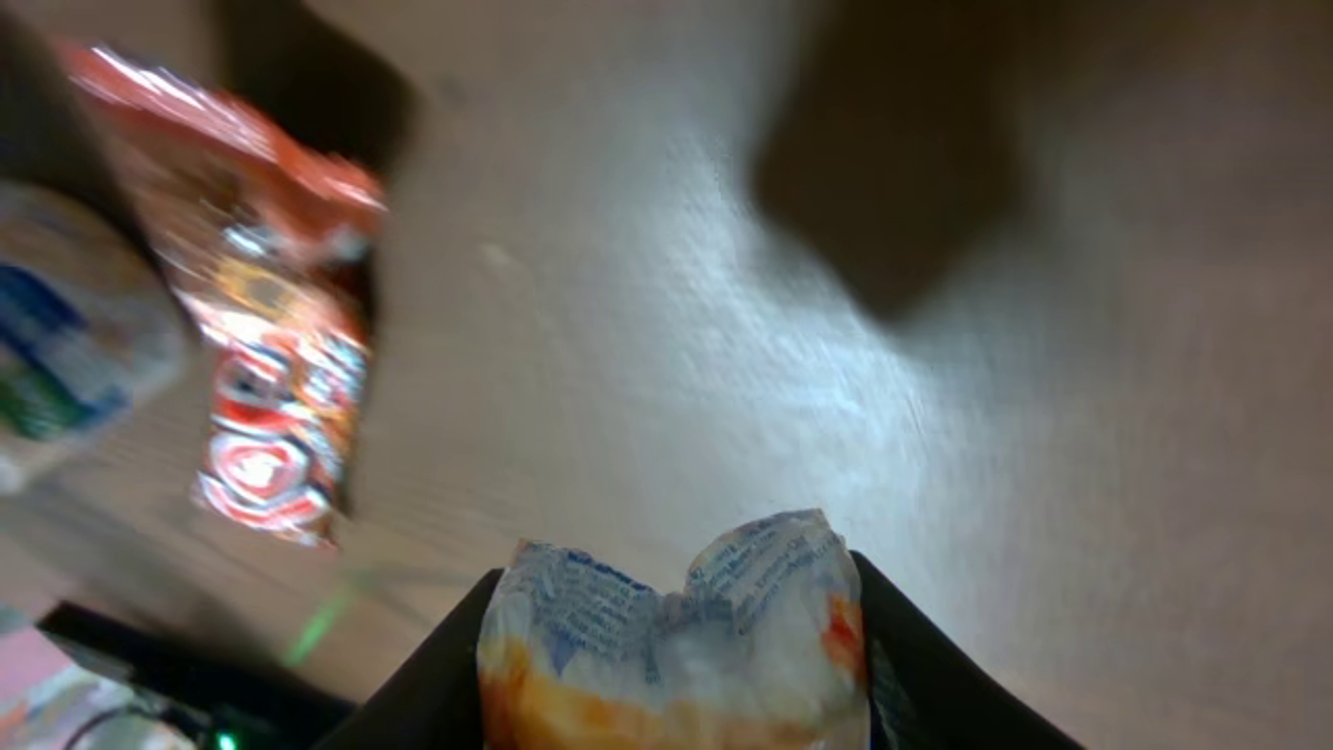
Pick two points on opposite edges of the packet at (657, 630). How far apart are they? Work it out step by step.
Actual size ~ 4.2 cm
Endpoints: (482, 630), (861, 630)
Apparent size = 861 - 482 = 379 px
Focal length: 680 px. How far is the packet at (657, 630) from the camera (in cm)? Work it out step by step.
Distance = focal length * actual size / apparent size = 680 * 4.2 / 379 = 7.5 cm
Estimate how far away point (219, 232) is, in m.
0.138
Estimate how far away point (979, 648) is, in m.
0.174
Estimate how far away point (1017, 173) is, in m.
0.104
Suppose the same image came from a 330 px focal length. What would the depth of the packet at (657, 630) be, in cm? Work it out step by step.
Distance = focal length * actual size / apparent size = 330 * 4.2 / 379 = 3.7 cm
